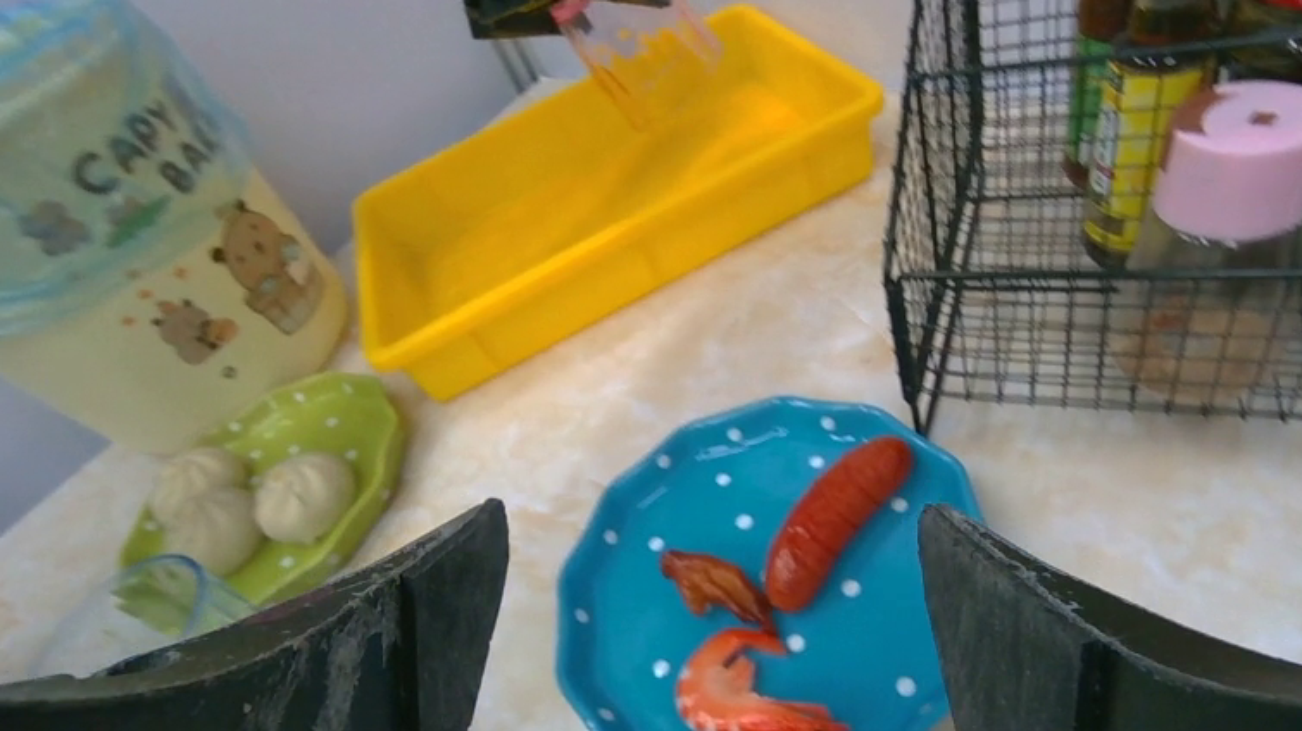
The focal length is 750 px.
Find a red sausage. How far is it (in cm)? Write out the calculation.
Pixel: (845, 495)
Edge pixels: (768, 597), (893, 437)
Span in the image = √((893 − 768)² + (597 − 437)²) = 203 px
True span ≈ 9.2 cm
Depth = focal length × true span / span in the image = 750 × 9.2 / 203 = 34.0 cm
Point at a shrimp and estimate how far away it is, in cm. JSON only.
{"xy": [723, 711], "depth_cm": 29.6}
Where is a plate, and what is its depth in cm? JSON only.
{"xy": [702, 499], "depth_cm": 37.8}
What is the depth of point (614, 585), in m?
0.361
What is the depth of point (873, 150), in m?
0.545
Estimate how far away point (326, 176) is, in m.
0.732
